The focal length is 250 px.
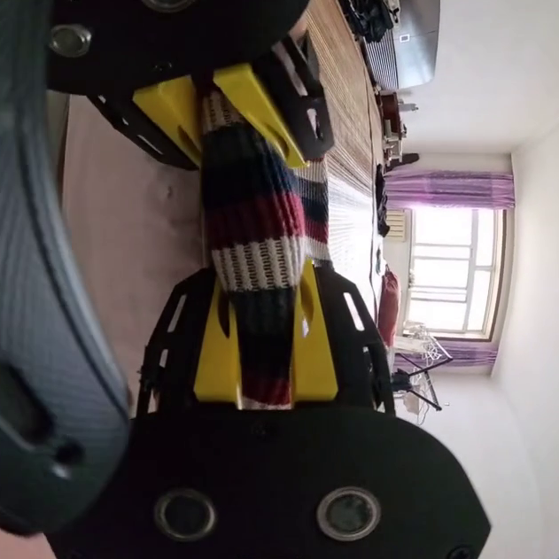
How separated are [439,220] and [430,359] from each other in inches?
120.18

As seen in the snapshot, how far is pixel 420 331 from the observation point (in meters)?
4.649

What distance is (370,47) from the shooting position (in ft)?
5.034

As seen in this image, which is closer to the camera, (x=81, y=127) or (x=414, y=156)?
(x=81, y=127)

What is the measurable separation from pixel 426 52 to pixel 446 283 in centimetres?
488.6

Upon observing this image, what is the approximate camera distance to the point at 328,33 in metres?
0.568

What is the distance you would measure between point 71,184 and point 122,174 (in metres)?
0.072

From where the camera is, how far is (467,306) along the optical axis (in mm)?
4992

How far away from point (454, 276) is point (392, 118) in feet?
13.347

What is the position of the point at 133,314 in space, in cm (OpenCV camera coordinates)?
(-16.5, 4.6, 26.0)

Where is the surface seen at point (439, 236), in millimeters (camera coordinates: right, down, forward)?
(3606, -832, 4943)

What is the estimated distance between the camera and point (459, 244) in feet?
15.727

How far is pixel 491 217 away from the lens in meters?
4.310

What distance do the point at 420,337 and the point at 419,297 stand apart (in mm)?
1371

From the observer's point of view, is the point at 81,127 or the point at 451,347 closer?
the point at 81,127

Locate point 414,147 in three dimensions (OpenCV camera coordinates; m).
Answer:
(2.799, -2.551, 4.217)

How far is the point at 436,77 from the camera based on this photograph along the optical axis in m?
1.917

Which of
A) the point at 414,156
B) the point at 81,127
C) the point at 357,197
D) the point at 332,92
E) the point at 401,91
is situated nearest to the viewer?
the point at 81,127

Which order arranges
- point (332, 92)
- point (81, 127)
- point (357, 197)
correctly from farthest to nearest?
point (357, 197) → point (332, 92) → point (81, 127)

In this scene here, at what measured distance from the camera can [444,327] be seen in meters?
5.287

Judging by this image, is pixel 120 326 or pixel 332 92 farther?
pixel 332 92

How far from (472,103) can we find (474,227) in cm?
309.4

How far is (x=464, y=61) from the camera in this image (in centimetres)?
150.8
